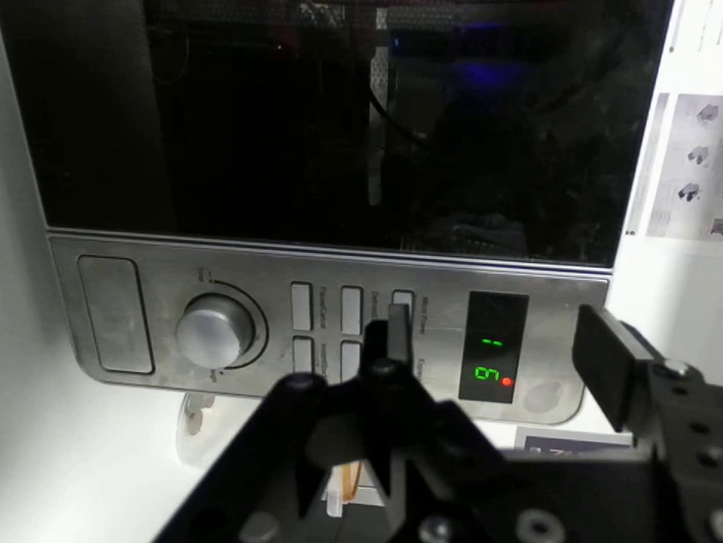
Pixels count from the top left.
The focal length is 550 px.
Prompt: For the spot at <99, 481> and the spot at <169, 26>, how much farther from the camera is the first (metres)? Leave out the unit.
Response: 0.123

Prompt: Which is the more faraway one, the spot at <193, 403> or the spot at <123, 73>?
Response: spot at <193, 403>

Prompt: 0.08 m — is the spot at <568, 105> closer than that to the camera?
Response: nope

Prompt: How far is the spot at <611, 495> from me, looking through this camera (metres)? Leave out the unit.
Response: 0.089

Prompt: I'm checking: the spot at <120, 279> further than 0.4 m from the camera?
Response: nope

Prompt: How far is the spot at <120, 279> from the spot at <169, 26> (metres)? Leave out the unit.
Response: 0.111

